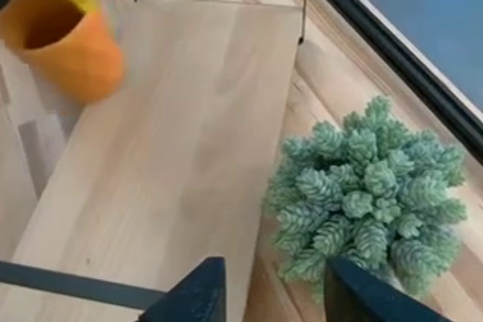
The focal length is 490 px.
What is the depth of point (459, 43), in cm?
176.8
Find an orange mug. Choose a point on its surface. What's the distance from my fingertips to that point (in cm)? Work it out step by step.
Where the fingertips would meet: at (280, 275), depth ≈ 10.9 cm
Orange mug: at (82, 78), depth ≈ 45.7 cm
Ahead = object depth - fingertip depth = 45.7 - 10.9 = 34.8 cm
Right of the fingertips ≈ -15.0 cm
Down from the fingertips ≈ -12.4 cm
Total distance = √(ahead² + right² + down²) = √(34.8² + (-15.0)² + (-12.4)²) = 39.9 cm
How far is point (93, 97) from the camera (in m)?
0.488
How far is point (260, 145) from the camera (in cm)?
45.0
